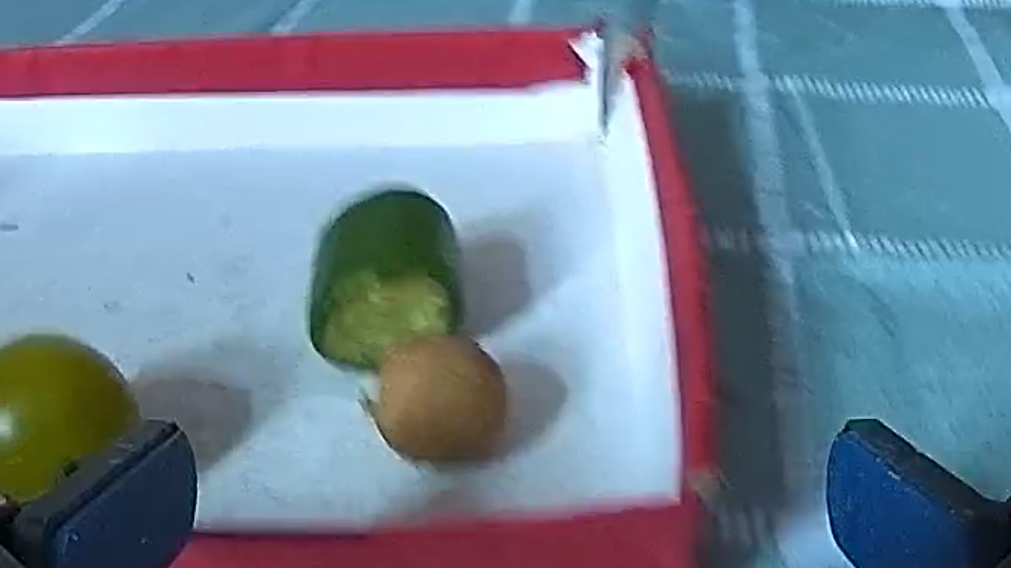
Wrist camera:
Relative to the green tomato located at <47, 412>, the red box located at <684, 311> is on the right in the image.
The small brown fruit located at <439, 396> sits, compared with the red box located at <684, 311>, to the left in the photo.
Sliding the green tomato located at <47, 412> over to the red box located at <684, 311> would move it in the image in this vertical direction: up.
